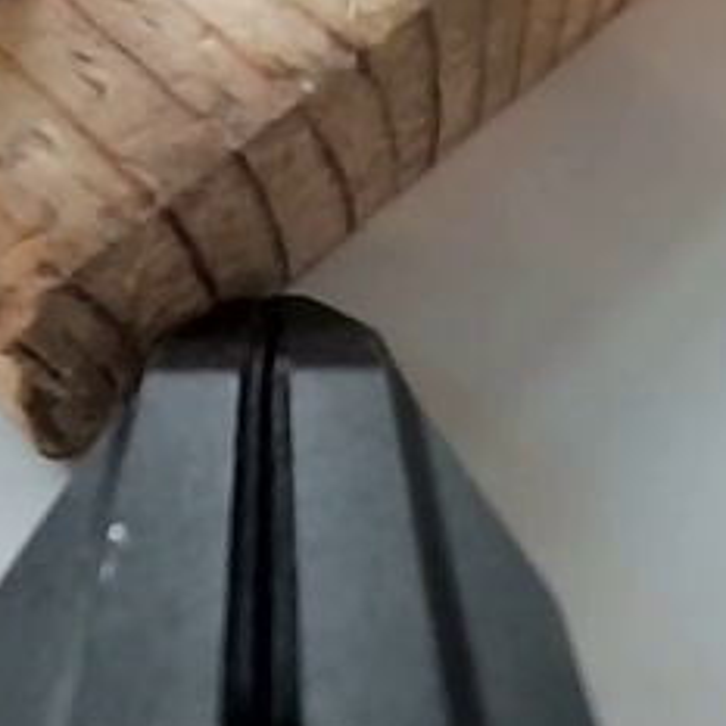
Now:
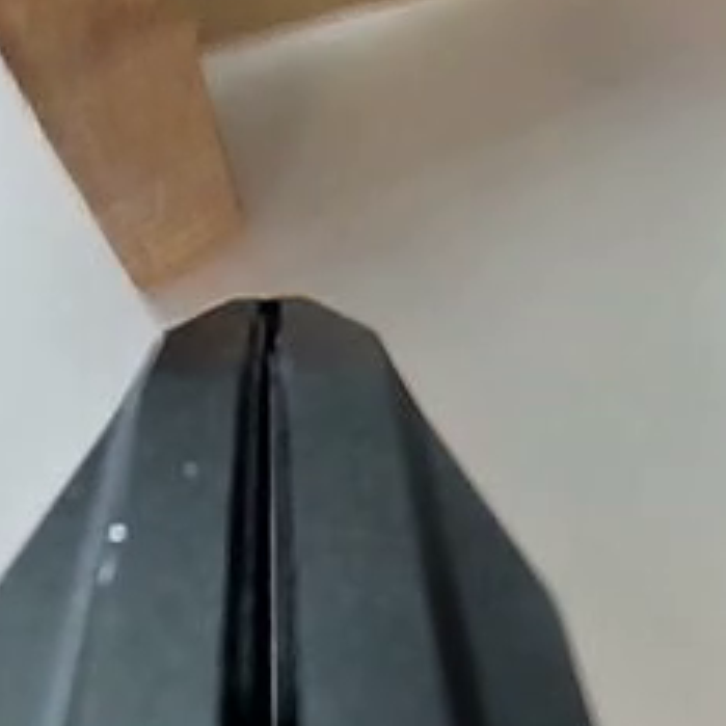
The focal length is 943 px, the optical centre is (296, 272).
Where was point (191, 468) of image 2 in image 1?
on the gripper
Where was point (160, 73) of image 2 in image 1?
moved
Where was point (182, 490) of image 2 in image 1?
on the gripper
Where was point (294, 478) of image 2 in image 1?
on the gripper
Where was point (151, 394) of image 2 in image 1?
on the gripper
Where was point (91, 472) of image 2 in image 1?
on the gripper
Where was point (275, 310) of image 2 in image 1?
on the gripper
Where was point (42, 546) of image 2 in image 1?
on the gripper
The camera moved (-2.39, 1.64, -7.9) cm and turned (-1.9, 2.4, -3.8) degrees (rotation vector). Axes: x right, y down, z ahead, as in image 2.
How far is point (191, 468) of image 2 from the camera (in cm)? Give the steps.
In image 1: it moves with the camera, so can't triangulate
Depth by eye: about 6.9 cm
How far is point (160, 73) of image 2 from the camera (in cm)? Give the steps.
In image 1: it moved, so can't triangulate
Depth by eye: about 13.1 cm
